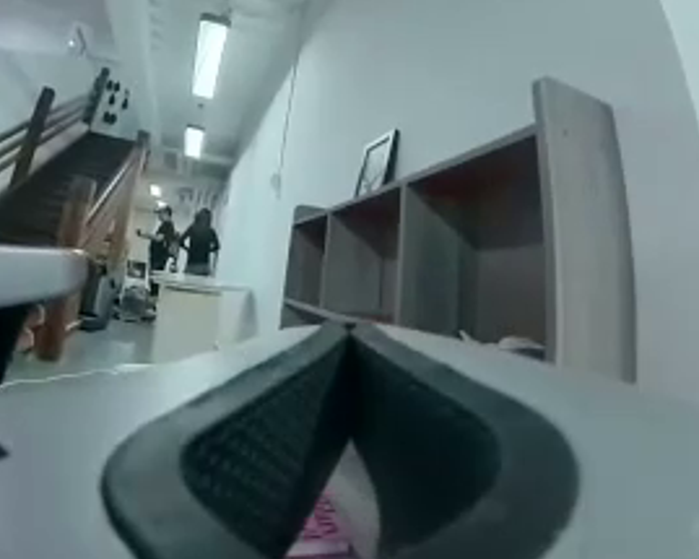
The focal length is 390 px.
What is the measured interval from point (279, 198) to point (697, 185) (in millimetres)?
1874

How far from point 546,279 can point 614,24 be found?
13.01 inches

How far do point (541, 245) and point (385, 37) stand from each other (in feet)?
2.666

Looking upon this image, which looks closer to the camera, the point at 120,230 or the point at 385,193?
the point at 385,193

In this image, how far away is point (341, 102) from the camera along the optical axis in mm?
1263

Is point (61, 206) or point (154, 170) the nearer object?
point (61, 206)

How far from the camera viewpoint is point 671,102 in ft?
1.003

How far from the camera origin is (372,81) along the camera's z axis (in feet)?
3.362

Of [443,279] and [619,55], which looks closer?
[619,55]

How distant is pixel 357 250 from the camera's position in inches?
33.69

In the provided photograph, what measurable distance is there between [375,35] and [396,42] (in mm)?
179

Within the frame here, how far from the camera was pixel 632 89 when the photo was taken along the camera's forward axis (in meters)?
0.345

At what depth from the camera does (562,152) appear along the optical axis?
1.071 feet

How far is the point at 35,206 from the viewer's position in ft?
12.621

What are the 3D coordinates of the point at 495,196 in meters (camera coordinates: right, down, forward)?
(0.218, -0.114, 0.558)

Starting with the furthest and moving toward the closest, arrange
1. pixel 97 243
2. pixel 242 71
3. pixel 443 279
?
pixel 97 243, pixel 242 71, pixel 443 279

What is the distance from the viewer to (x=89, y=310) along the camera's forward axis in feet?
12.251

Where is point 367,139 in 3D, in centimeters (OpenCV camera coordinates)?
(5.1, -37.8, 102.3)

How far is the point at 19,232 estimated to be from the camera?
3.536 meters

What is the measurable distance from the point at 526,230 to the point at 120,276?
16.797ft

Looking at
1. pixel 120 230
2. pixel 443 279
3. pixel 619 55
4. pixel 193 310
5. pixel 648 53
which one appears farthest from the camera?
pixel 120 230

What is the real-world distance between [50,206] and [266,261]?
3583 mm

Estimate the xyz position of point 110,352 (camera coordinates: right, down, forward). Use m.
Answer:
(-2.019, 0.733, 3.236)
